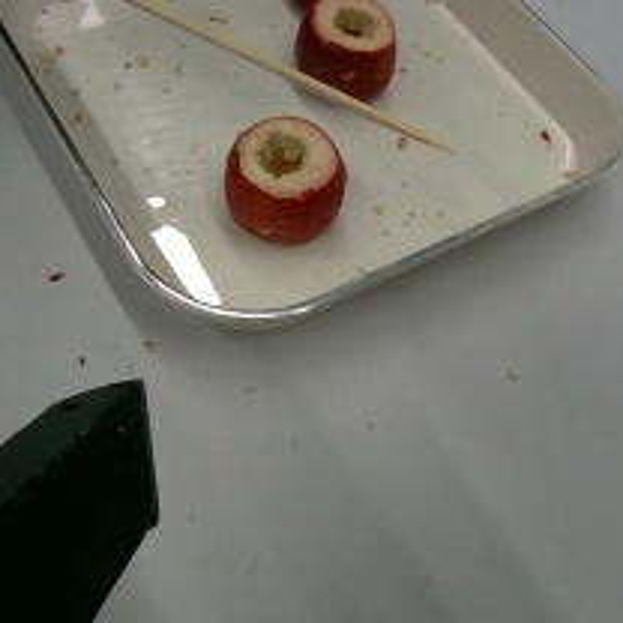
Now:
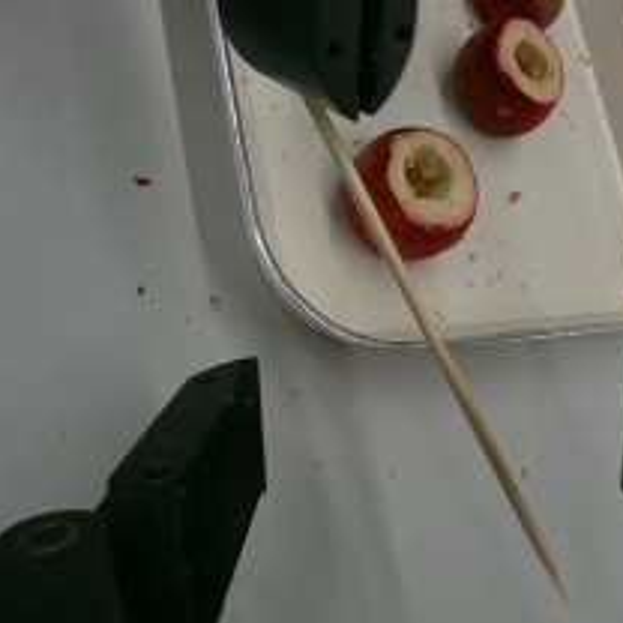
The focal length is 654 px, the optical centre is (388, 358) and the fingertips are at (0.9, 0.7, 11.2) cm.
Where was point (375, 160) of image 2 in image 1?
[231, 165]
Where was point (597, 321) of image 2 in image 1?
[519, 207]
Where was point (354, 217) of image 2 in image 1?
[242, 222]
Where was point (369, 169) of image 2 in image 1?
[229, 175]
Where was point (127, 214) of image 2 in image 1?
[51, 306]
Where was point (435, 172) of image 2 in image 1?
[295, 151]
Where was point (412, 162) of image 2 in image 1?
[269, 153]
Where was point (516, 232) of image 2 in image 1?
[416, 170]
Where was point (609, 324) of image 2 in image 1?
[529, 204]
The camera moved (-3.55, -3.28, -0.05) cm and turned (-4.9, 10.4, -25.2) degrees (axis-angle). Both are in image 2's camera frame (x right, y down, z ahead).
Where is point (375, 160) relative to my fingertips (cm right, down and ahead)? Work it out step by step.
Same point in image 1: (231, 165)
Lens distortion: small
Corrected for the turn = (231, 165) rotated by (4.9, -10.4, 25.2) degrees = (216, 12)
Parallax in x = 216 - 375 = -159 px
Pixels from centre = 216 - 388 = -172 px
Depth = (focal length * move right - pixels from centre * move ahead) / parallax = (654 * (-3.55) - (-172) * (-0.05)) / (-159) = (-2321.7 - 8.6) / (-159) = -2330.3 / (-159) = 14.7 cm
Right of the camera = (x - centre x) * depth / focal length = (375 - 388) * 14.7 / 654 = -0.3 cm
Down from the camera = (y - centre y) * depth / focal length = (160 - 358) * 14.7 / 654 = -4.5 cm
Offset = (right, down, depth) - fingertips = (-0.3, -4.5, 14.7) - (0.9, 0.7, 11.2) = (-1.2, -5.2, 3.5) cm
Between the fingers? no
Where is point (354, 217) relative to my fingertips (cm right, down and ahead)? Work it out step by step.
Same point in image 1: (242, 222)
Lens distortion: small
Corrected for the turn = (242, 222) rotated by (4.9, -10.4, 25.2) degrees = (201, 75)
Parallax in x = 201 - 354 = -153 px
Pixels from centre = 201 - 388 = -187 px
Depth = (focal length * move right - pixels from centre * move ahead) / parallax = (654 * (-3.55) - (-187) * (-0.05)) / (-153) = (-2321.7 - 9.35) / (-153) = -2331.05 / (-153) = 15.2 cm
Right of the camera = (x - centre x) * depth / focal length = (354 - 388) * 15.2 / 654 = -0.8 cm
Down from the camera = (y - centre y) * depth / focal length = (217 - 358) * 15.2 / 654 = -3.3 cm
Offset = (right, down, depth) - fingertips = (-0.8, -3.3, 15.2) - (0.9, 0.7, 11.2) = (-1.7, -4.0, 4.0) cm
Between the fingers? no
